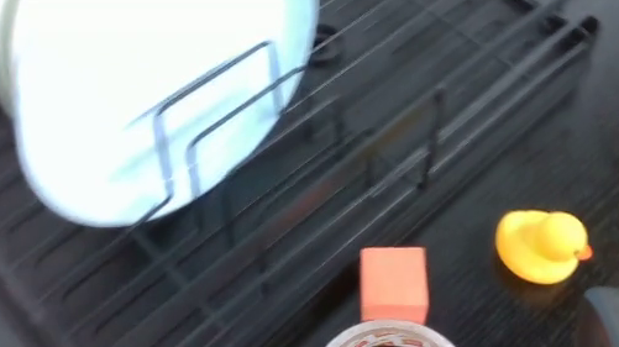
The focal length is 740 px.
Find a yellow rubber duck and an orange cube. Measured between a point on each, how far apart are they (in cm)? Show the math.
Yellow rubber duck: pixel (540, 246), depth: about 45.4 cm
Orange cube: pixel (394, 284), depth: about 43.3 cm
Difference across the image: about 9.2 cm
Depth difference = 45.4 - 43.3 = 2.1 cm
Straight-line distance = sqrt(difference across the image^2 + depth difference^2) = sqrt(9.2^2 + 2.1^2) = 9.4 cm
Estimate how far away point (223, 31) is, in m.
0.44
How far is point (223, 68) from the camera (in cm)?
44.5
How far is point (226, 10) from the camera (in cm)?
43.6
